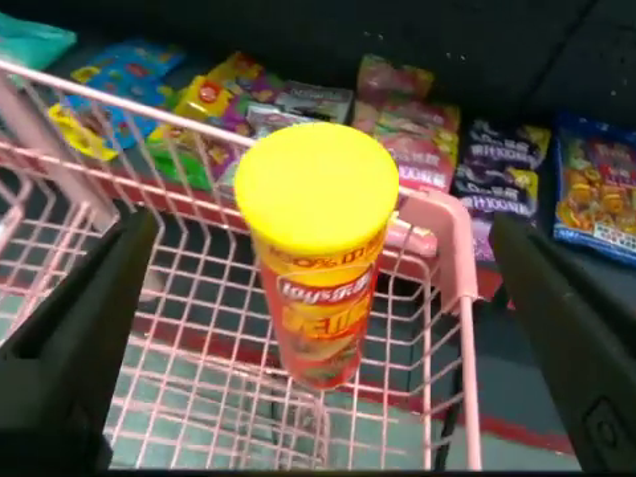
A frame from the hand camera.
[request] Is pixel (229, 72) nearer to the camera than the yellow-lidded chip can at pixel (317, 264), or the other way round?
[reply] The yellow-lidded chip can at pixel (317, 264) is closer.
